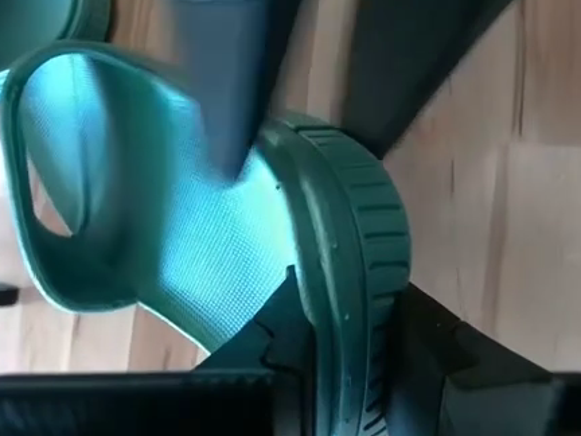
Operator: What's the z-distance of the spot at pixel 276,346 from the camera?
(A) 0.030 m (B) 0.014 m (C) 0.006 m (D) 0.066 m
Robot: (D) 0.066 m
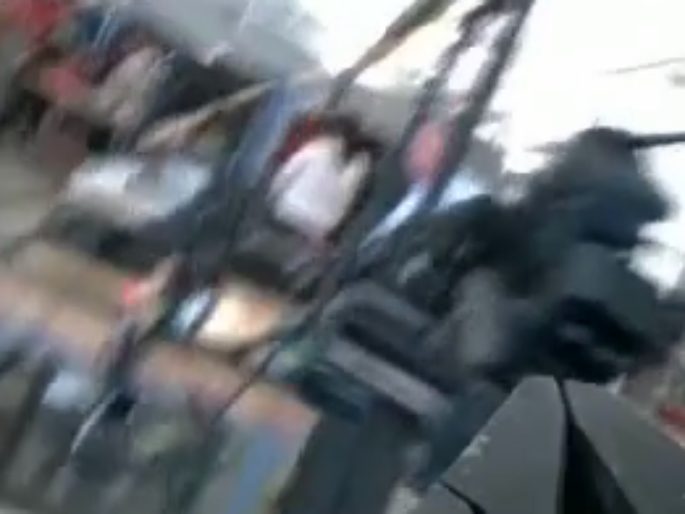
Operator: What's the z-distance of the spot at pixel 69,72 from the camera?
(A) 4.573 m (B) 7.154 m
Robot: (A) 4.573 m
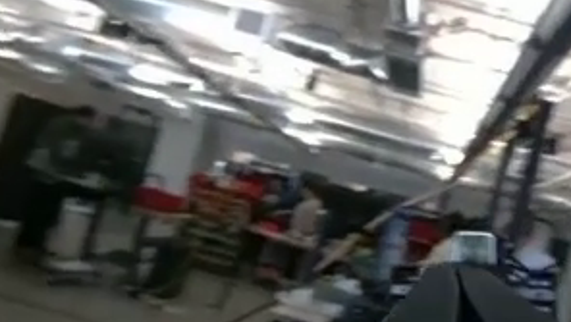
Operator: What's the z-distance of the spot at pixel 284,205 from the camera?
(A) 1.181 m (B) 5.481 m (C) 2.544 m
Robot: (B) 5.481 m
